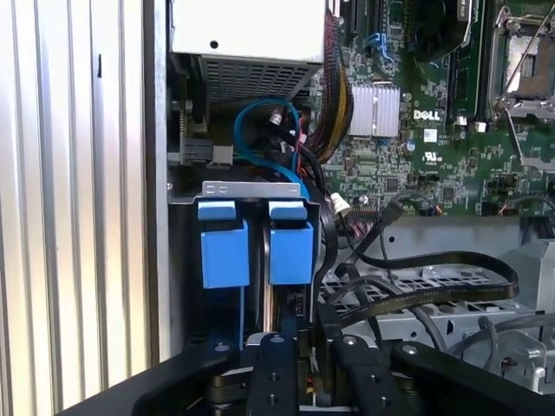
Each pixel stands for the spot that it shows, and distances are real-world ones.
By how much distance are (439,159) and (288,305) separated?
226mm

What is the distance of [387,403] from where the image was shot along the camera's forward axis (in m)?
0.08

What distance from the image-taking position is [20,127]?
0.889ft

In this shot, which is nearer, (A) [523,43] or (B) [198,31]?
(B) [198,31]

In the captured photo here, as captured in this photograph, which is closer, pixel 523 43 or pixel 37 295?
pixel 37 295

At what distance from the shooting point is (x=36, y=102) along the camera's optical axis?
272 mm

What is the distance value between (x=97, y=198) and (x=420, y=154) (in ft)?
0.94

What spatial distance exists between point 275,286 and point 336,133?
11.4cm

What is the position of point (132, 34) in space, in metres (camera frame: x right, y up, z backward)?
(-0.120, 0.147, -0.280)

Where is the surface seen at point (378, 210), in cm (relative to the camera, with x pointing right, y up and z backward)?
(9.0, 0.1, -30.8)

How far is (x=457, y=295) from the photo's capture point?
0.16 metres

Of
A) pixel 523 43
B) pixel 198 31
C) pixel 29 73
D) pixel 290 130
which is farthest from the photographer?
pixel 523 43

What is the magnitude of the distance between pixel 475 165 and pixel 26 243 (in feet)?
1.31

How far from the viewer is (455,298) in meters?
0.17

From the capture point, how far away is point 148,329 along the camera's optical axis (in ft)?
1.00

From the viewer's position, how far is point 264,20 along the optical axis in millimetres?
137

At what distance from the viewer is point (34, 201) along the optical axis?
0.910ft

